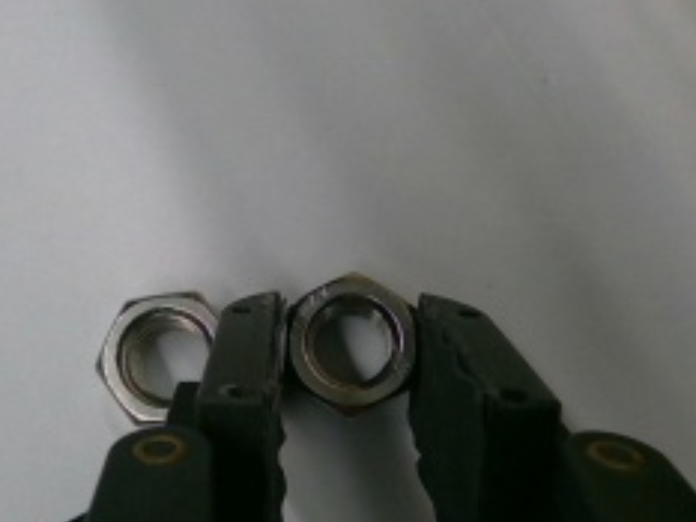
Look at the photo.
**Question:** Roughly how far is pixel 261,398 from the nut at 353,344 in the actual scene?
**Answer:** roughly 3.1 centimetres

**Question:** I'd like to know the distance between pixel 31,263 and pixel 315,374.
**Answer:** roughly 6.1 centimetres

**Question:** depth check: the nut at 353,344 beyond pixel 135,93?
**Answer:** no

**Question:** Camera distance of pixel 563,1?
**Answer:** roughly 13.7 centimetres

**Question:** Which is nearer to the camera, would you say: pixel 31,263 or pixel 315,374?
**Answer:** pixel 315,374

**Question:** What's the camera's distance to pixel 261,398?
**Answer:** roughly 6.9 centimetres

